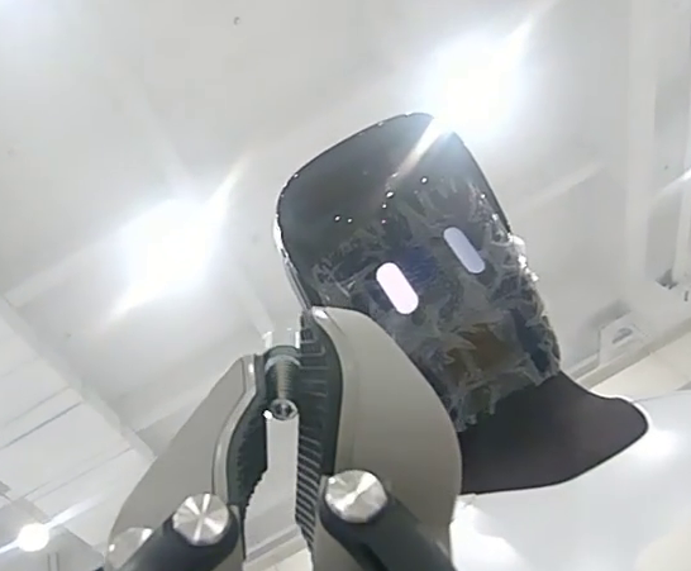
Operator: How much farther away does the point at (518,61) sit than the point at (446,317)? I need it in centimetres. Return JSON.
Robot: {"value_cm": 335.9}
Operator: How much farther away does the point at (456,146) sit than the point at (653,510)? I need it in centimetres. Return JSON.
Robot: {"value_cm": 16.3}
Operator: Roughly how far is the point at (446,317) from the point at (490,379) in the actual scene? I need it in centimetres. Return JSON.
Robot: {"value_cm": 4.8}
Operator: I want to know how far the point at (490,379) is from the camera. I need it in centimetres. Return JSON.
Robot: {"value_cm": 39.5}
Operator: Guess how far the point at (508,296) is from the lens. I need it in centimetres. Return JSON.
Robot: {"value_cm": 40.4}
Operator: What is the distance between the camera and the point at (329,293)? I need it in centimetres. Return JSON.
Robot: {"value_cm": 41.8}
Operator: How far are the point at (518,61) and the point at (653,510) from each other? I need it in centimetres. Return JSON.
Robot: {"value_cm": 383.6}
